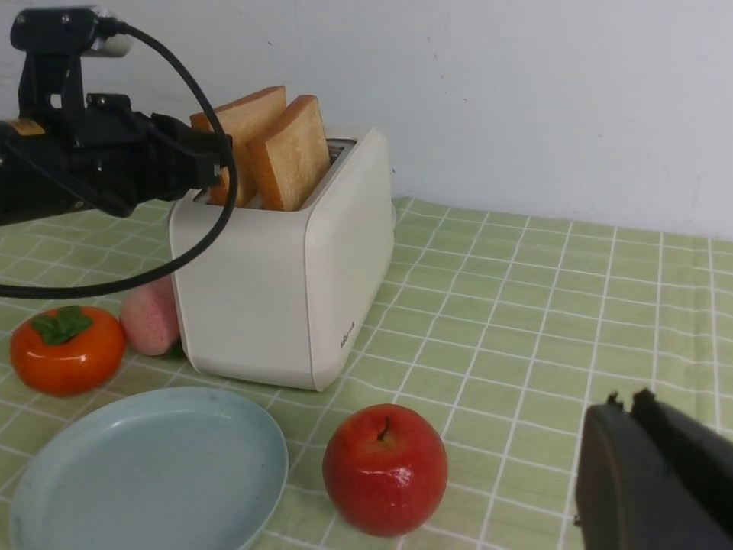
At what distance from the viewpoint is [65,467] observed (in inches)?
20.00

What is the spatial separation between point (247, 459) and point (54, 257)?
1.383 ft

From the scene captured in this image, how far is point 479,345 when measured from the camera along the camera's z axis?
2.035ft

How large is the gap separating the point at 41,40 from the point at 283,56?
459mm

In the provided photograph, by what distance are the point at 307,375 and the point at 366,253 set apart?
12.5 centimetres

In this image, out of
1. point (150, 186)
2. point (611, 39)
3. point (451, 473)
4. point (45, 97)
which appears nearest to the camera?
point (45, 97)

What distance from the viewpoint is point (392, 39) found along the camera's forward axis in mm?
776

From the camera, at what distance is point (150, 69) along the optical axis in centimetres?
92.3

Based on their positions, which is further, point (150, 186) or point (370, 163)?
point (370, 163)

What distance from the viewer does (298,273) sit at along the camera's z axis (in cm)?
48.6

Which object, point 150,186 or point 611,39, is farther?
point 611,39

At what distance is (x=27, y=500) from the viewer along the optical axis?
475mm

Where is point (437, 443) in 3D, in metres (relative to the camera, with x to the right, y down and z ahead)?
(0.045, 0.107, 0.439)

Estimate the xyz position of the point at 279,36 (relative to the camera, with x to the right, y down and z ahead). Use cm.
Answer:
(-10.3, -28.3, 82.7)

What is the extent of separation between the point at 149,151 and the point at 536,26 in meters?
0.449

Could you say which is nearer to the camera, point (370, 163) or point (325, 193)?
point (325, 193)

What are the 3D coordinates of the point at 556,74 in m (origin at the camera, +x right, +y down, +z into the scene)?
(0.197, -0.209, 0.731)

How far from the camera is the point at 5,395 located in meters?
0.589

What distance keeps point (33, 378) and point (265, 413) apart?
0.197 m

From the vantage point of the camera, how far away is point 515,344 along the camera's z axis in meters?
0.620

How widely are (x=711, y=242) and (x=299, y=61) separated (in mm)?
506

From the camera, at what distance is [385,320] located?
2.164 ft

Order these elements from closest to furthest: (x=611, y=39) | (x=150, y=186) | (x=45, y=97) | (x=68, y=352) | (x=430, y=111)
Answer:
(x=45, y=97), (x=150, y=186), (x=68, y=352), (x=611, y=39), (x=430, y=111)
